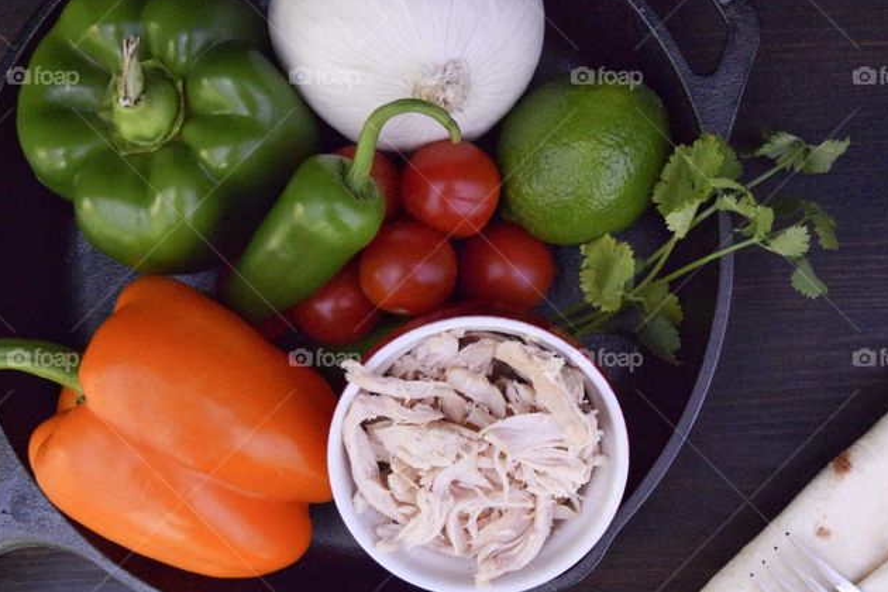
Range to the green bell pepper at pixel 162,120?
Close to 501 millimeters.
What's the distance to the white ceramic bowl from the camera position?
493 millimeters from the camera.
Can you tell how far the lime is from the camera?
506 millimeters.
Please tell me the depth of the cilantro sprig as seen from the camera.
Somewhere near 497 millimeters.
i need the depth for the orange bell pepper at pixel 174,432
I'd estimate 490 millimeters.
How much distance separates the camera from the rolled tortilla at pixel 846,533?
It's 532 millimeters away.
please estimate depth for the point at 453,494
478 millimeters from the camera.
More than 280 millimeters between the camera and the point at 632,65? Yes or no?
Yes.
